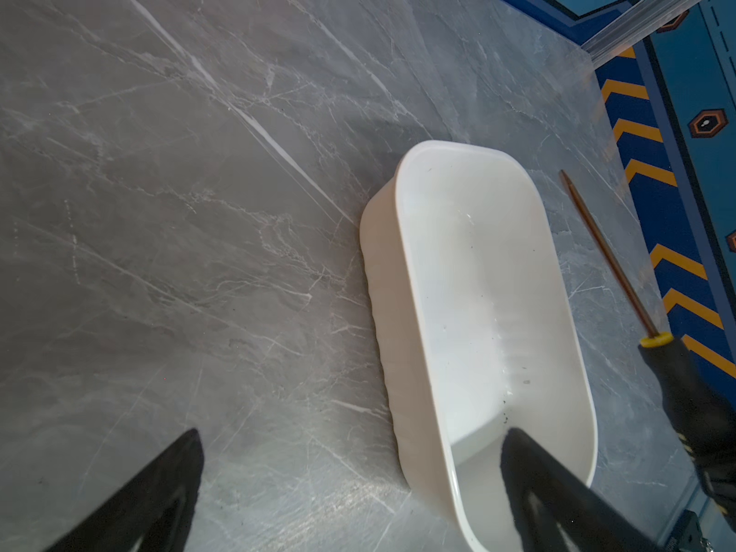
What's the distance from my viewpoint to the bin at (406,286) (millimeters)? 189 millimeters
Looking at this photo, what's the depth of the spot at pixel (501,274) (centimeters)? 30.6 centimeters
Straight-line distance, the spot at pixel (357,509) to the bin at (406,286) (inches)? 5.5 inches
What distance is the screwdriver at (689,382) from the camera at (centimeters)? 16.8 centimeters
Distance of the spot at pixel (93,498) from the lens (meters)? 0.138 meters
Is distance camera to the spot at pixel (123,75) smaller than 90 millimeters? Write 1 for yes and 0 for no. 0
